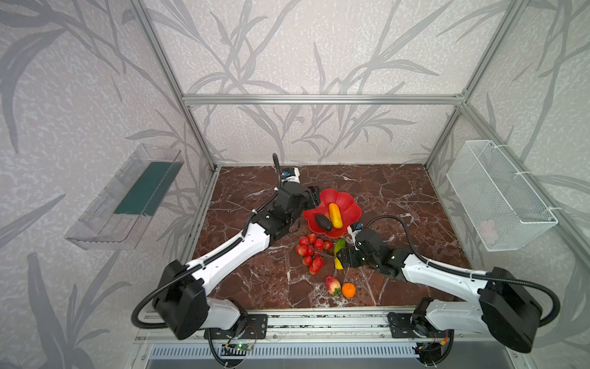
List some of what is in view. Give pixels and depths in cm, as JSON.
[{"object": "red fake cherry tomato bunch", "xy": [310, 247], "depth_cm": 87.7}, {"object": "small fake orange", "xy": [348, 289], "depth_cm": 79.2}]
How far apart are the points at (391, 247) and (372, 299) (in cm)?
26.1
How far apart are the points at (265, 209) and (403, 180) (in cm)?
83.0
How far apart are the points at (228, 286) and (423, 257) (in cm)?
67.5
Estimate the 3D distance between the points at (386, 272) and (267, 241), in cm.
34.1
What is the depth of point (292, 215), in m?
0.629
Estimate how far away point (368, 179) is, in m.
1.187
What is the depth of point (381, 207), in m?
1.068
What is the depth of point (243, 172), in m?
1.214
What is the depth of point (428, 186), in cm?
116.3
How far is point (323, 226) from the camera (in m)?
0.956
